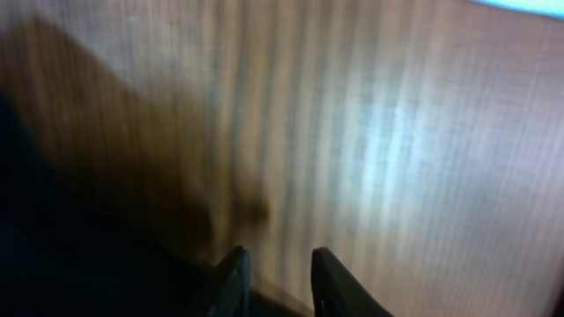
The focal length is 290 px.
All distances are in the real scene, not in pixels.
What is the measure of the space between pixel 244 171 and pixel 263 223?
2.4 centimetres

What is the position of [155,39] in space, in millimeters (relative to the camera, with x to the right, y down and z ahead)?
(-39, -38, 90)

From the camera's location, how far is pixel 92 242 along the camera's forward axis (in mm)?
103

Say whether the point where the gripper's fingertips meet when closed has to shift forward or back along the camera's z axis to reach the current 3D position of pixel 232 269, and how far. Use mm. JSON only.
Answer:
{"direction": "back", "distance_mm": 21}

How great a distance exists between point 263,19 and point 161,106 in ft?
0.15

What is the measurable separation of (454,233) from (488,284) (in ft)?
0.15

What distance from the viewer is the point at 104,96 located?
92 millimetres

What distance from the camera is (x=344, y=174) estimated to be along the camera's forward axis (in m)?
0.12

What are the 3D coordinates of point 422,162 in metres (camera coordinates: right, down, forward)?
(0.061, 0.002, 0.122)

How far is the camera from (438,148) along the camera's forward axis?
12.1 centimetres

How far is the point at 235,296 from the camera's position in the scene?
75mm

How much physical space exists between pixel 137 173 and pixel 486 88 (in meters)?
0.14

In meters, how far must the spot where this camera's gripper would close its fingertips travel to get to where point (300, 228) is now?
0.03

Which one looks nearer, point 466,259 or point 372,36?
point 372,36

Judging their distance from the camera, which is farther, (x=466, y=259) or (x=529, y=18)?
(x=466, y=259)

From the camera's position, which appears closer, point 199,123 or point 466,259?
point 199,123

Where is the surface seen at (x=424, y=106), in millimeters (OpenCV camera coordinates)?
(58, -21, 114)

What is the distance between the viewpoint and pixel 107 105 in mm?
93

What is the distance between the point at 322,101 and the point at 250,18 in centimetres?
3.8

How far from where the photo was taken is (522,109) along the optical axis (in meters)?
0.12

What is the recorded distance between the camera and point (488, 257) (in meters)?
0.15

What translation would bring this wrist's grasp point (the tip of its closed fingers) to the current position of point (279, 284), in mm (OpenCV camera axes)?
(0, 22, 32)

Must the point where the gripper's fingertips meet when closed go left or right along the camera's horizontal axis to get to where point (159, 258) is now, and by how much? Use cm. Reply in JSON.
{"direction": "left", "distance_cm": 4.6}

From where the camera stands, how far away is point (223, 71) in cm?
9.7

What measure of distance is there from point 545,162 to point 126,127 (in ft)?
0.60
